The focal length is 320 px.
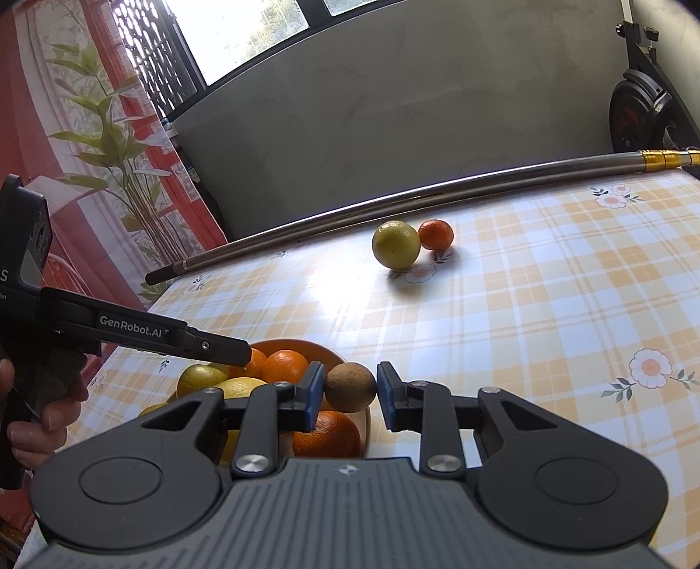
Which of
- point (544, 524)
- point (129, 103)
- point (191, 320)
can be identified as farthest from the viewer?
point (129, 103)

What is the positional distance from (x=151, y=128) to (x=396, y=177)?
1024 millimetres

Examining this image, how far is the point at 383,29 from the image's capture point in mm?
988

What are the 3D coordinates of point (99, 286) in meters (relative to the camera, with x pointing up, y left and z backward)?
(0.009, 0.685, -0.715)

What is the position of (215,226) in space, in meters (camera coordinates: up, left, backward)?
(0.217, 0.456, -1.054)

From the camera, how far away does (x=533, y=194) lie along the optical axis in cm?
33.9

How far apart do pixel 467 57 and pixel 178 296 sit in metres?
1.280

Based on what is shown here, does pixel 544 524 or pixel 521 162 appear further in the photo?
pixel 521 162

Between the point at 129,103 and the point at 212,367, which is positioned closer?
the point at 212,367

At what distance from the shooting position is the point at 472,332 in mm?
220

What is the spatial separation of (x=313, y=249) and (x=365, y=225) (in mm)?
79

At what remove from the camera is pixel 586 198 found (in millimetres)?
287

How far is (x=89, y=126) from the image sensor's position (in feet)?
2.103

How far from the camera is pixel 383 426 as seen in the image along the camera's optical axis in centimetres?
18.8

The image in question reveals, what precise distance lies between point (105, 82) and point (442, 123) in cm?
126.6

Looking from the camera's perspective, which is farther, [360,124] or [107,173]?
[360,124]

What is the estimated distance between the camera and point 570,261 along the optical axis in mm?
227

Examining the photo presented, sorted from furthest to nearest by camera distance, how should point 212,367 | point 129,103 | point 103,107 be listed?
1. point 129,103
2. point 103,107
3. point 212,367

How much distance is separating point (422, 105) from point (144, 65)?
5.840 feet

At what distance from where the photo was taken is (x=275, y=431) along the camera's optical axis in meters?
0.070

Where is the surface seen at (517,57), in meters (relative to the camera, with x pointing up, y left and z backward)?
(0.905, -0.665, -0.908)

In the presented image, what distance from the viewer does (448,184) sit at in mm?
392

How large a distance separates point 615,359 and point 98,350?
316 mm
